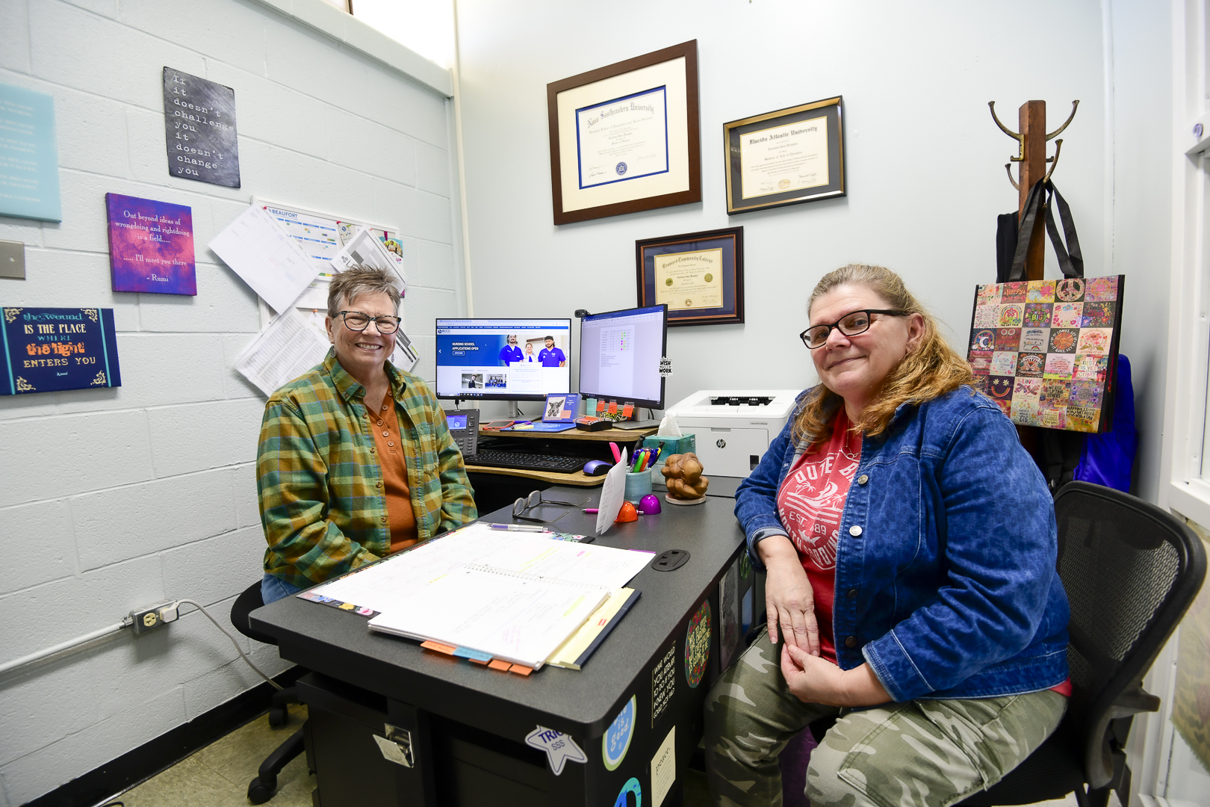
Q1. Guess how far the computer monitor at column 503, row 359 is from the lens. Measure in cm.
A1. About 244.6 centimetres

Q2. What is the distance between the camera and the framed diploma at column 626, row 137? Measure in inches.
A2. About 96.2 inches

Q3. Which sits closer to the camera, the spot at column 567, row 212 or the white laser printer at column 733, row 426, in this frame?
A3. The white laser printer at column 733, row 426

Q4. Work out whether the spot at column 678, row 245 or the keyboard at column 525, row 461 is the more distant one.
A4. The spot at column 678, row 245

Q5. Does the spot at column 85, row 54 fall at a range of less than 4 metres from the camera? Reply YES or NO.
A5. YES

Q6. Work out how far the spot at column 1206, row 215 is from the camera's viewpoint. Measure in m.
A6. About 1.330 metres

